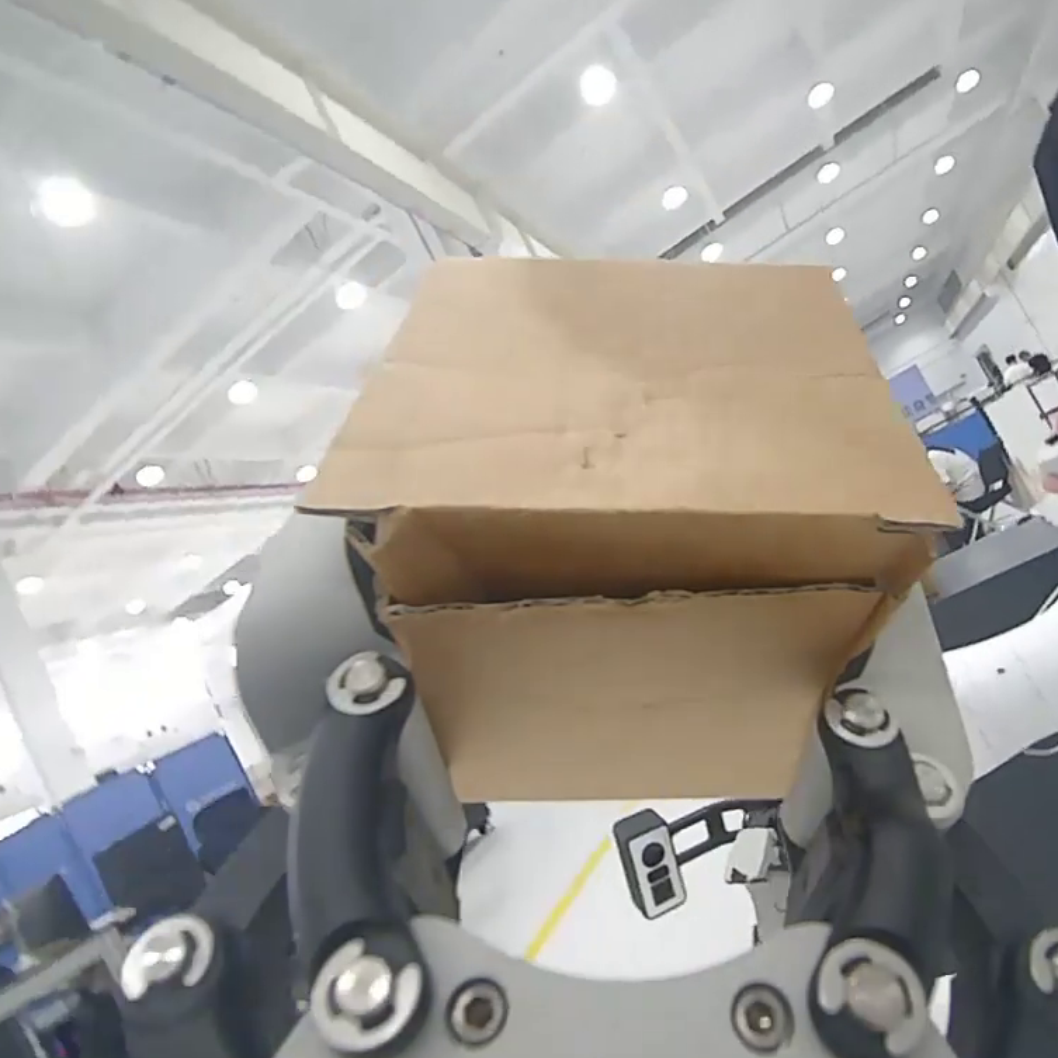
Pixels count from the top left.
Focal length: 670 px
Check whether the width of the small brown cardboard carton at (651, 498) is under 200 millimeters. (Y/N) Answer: Y
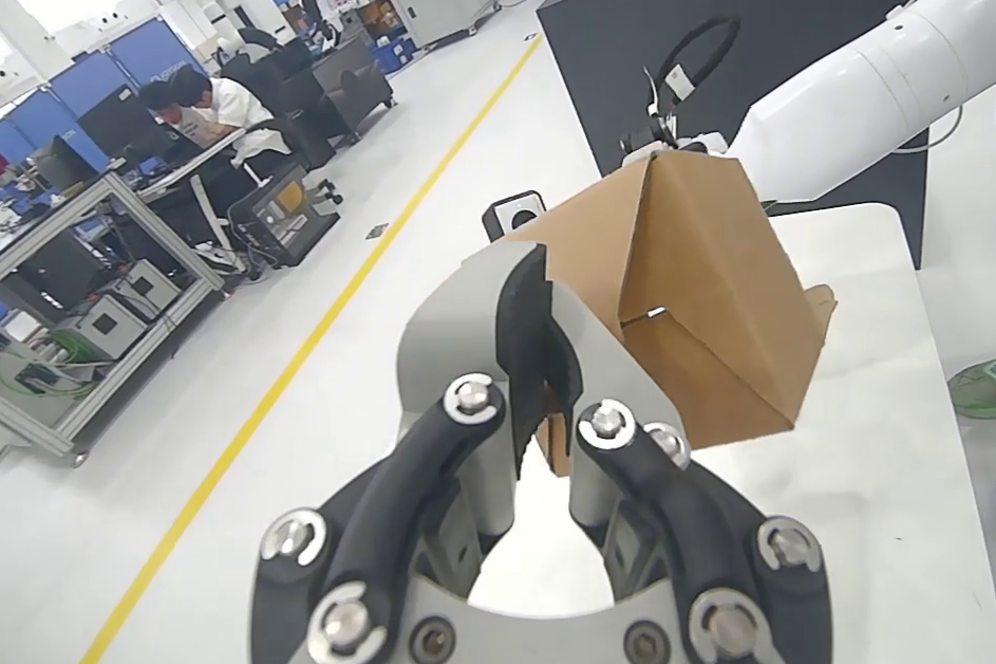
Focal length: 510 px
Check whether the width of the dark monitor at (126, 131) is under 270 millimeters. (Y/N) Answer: N
